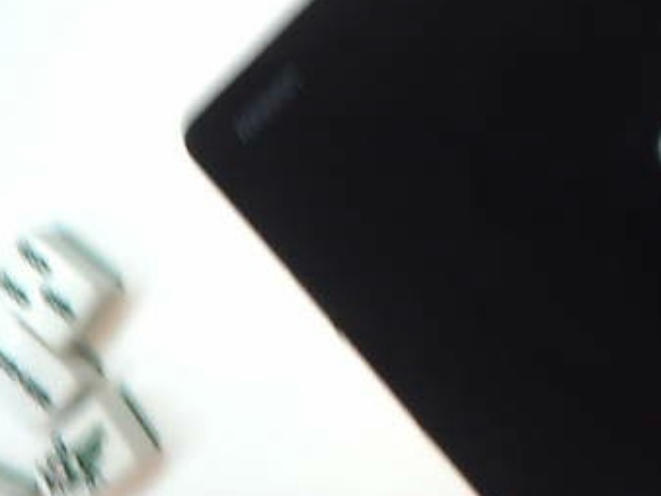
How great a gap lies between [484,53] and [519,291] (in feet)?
0.32

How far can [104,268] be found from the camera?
40.9cm

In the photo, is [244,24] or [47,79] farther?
[47,79]

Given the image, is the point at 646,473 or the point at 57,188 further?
the point at 57,188

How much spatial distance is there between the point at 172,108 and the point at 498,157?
0.481ft

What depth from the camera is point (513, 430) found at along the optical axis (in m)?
0.36

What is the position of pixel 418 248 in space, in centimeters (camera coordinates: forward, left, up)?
(36.5, -3.6, 0.0)

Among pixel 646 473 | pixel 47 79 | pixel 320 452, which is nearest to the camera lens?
pixel 646 473

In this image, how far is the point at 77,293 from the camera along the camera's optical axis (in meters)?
0.39

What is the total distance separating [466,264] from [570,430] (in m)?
0.08

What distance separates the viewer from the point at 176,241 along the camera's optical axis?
39.9cm

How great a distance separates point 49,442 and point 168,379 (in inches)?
2.13

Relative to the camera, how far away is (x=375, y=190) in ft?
1.21

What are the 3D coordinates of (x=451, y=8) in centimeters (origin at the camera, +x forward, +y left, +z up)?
(35.8, -5.0, 9.8)

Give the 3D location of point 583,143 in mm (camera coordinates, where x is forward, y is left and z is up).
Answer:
(344, -101, 42)

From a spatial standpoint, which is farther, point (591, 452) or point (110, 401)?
point (110, 401)

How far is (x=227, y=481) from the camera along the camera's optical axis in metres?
0.40

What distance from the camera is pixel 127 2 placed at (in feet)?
1.32

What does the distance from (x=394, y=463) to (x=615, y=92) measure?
0.580 feet

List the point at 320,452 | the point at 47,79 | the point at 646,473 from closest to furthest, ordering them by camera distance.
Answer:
1. the point at 646,473
2. the point at 320,452
3. the point at 47,79

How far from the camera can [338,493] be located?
0.38 meters

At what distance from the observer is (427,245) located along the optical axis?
0.36 m

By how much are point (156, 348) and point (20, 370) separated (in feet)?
0.19
